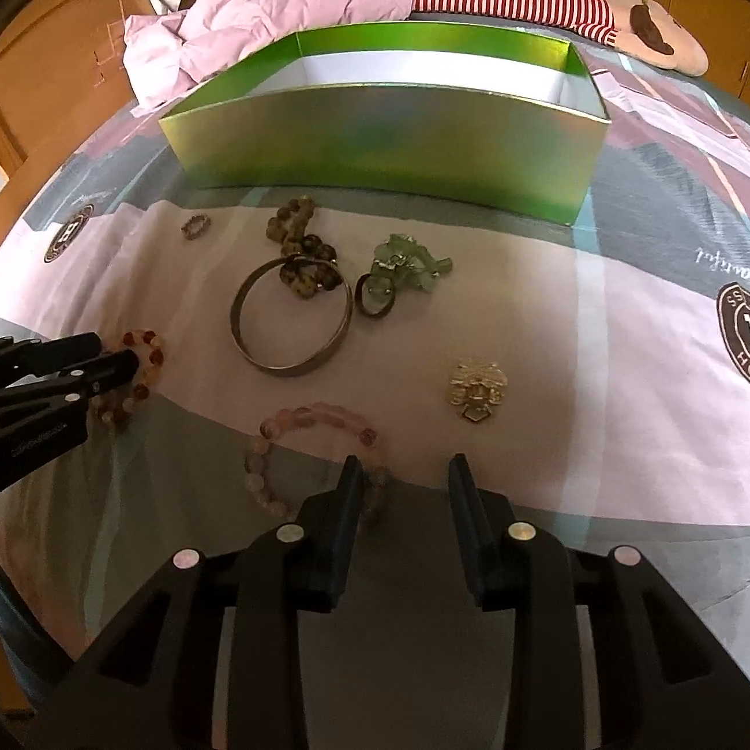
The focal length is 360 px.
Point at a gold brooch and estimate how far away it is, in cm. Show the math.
Location: (477, 383)
Opposite edges: (462, 416), (490, 361)
Apparent span = sqrt((490 - 462)^2 + (416 - 361)^2) = 62 px
True span ≈ 2.4 cm
Distance = focal length * true span / apparent span = 360 * 2.4 / 62 = 13.9 cm
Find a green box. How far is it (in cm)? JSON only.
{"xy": [487, 115], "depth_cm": 12.8}
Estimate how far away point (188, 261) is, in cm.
18.1
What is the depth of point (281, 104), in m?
0.14
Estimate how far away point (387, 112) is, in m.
0.14
